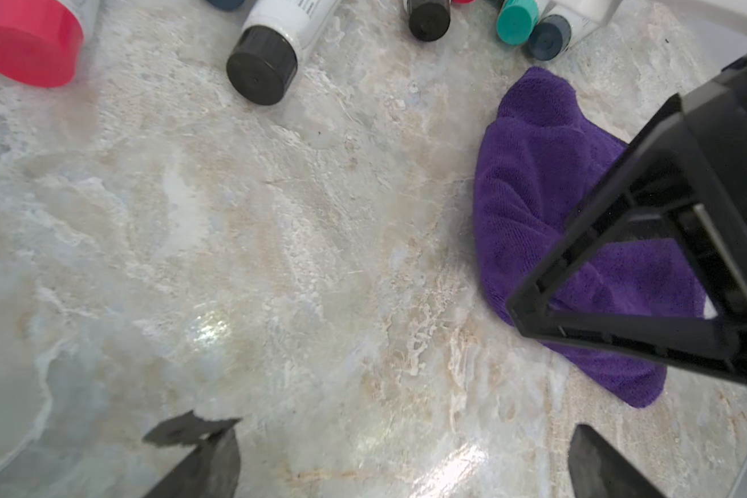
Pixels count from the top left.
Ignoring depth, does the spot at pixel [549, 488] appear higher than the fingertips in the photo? no
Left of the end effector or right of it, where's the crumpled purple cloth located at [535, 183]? right
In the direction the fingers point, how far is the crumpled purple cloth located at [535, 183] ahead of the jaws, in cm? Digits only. 15
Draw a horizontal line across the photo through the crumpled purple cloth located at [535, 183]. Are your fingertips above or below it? below
